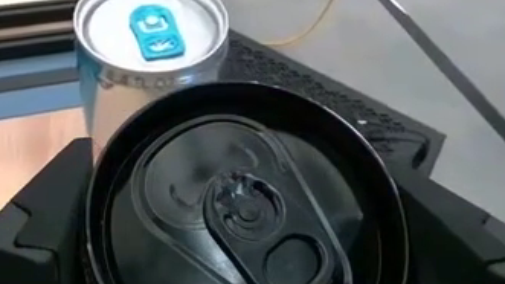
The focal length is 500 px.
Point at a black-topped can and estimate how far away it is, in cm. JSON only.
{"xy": [247, 246], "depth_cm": 7.8}
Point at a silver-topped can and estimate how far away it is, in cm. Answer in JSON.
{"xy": [150, 20], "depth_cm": 16.2}
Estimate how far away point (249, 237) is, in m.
0.079
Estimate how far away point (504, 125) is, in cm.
168.9
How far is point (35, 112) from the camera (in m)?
0.302
